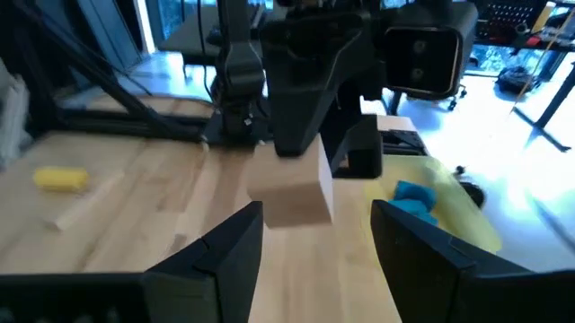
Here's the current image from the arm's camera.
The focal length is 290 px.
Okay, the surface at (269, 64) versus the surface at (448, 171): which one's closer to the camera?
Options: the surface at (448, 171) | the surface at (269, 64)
the surface at (269, 64)

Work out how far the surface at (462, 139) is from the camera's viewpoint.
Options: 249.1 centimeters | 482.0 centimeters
249.1 centimeters

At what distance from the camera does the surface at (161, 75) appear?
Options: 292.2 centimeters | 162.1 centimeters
292.2 centimeters

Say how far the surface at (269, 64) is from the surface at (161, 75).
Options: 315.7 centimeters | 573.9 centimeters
315.7 centimeters

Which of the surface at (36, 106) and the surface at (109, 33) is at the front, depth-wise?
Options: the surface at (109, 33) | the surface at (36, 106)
the surface at (36, 106)

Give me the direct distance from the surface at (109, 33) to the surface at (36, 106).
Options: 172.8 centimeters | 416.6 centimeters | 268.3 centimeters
268.3 centimeters

